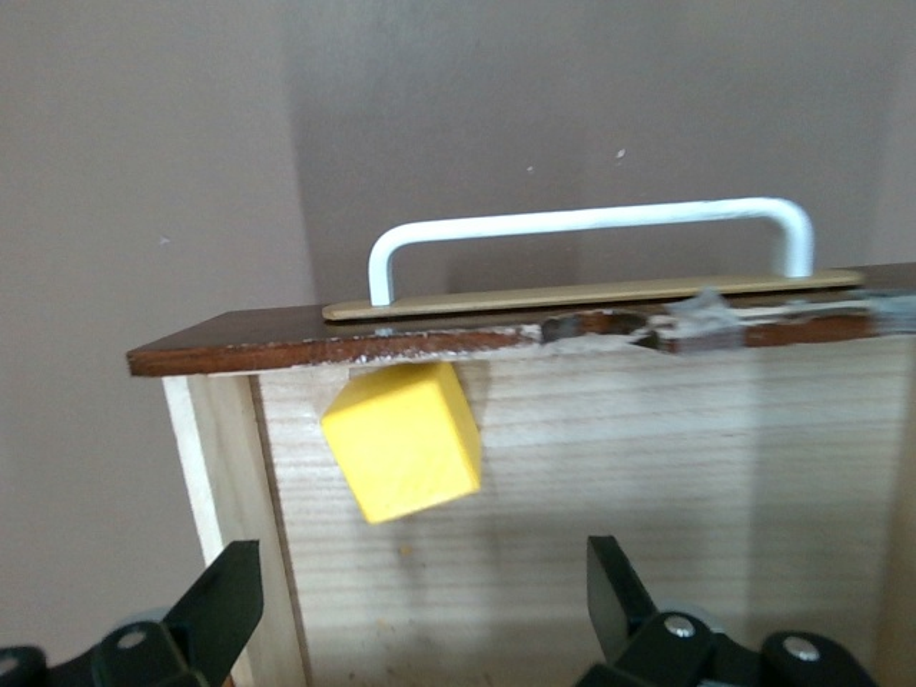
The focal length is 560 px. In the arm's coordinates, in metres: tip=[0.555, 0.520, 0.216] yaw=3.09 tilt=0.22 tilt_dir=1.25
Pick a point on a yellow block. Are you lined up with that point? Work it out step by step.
Yellow block: at (398, 428)
Where the gripper would land: (438, 466)
Offset right in the image ≈ -0.015 m
Offset up in the image ≈ 0.014 m
Image right, in the arm's axes = (cos(yaw), sin(yaw)) = (cos(3.09), sin(3.09)) = (-0.999, 0.052)
Image up, in the arm's axes = (-sin(yaw), cos(yaw)) = (-0.052, -0.999)
Move = offset right × image right + offset up × image up = -0.015 × (-0.999, 0.052) + 0.014 × (-0.052, -0.999) = (0.014, -0.015) m
New position = tip + move = (0.555, 0.520) + (0.014, -0.015) = (0.569, 0.505) m
Distance to move = √(0.014² + (-0.015)²) = 0.021 m
Lined up (within 0.02 m)? 0.021 ≥ 0.02, so no
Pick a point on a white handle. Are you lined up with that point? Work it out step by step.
White handle: at (780, 211)
Where the gripper would land: (438, 466)
Offset right in the image ≈ 0.126 m
Offset up in the image ≈ 0.090 m
Image right, in the arm's axes = (cos(yaw), sin(yaw)) = (cos(3.09), sin(3.09)) = (-0.999, 0.052)
Image up, in the arm's axes = (-sin(yaw), cos(yaw)) = (-0.052, -0.999)
Move = offset right × image right + offset up × image up = 0.126 × (-0.999, 0.052) + 0.090 × (-0.052, -0.999) = (-0.131, -0.083) m
New position = tip + move = (0.555, 0.520) + (-0.131, -0.083) = (0.424, 0.437) m
Distance to move = √((-0.131)² + (-0.083)²) = 0.155 m
Lined up (within 0.02 m)? 0.155 ≥ 0.02, so no
